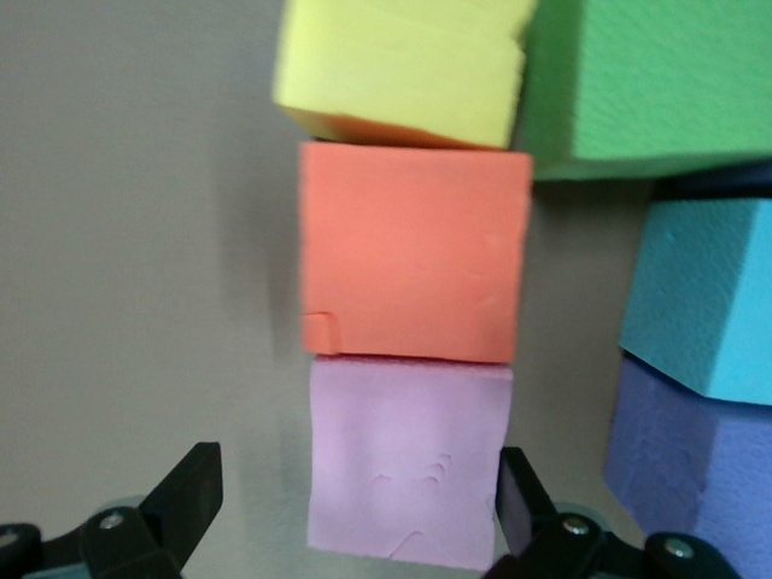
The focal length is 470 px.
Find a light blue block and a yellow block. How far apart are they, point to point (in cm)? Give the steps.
Light blue block: pixel (697, 316), depth ≈ 14.8 cm
Yellow block: pixel (408, 72), depth ≈ 12.2 cm
Gap in the image plane ≈ 11.4 cm
Depth gap = 14.8 − 12.2 = 2.6 cm
Straight-line distance = √(gap in the image plane² + depth gap²) = √(11.4² + 2.6²) = 11.7 cm
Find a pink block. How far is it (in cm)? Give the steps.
Location: (408, 433)
Edge pixels: (312, 455), (498, 468)
Apparent size = √((498 − 312)² + (468 − 455)²) = 186 px
Actual size ≈ 5.6 cm
Distance from the camera = focal length × actual size / apparent size = 470 × 5.6 / 186 = 14.2 cm
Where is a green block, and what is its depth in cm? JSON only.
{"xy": [642, 87], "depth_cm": 12.3}
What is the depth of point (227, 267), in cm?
19.0
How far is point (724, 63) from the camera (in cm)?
12.2
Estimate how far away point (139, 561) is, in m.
0.085
